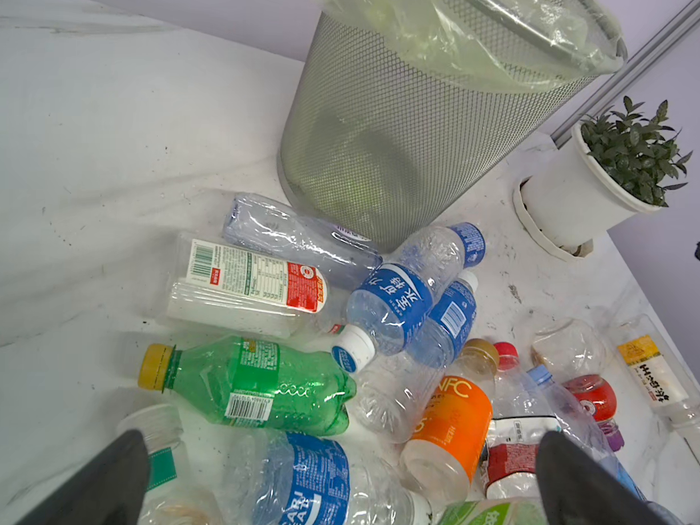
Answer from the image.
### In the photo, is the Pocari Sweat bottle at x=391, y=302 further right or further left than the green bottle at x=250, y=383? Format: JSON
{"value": "right"}

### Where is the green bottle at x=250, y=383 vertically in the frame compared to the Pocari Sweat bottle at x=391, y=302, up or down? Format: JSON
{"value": "down"}

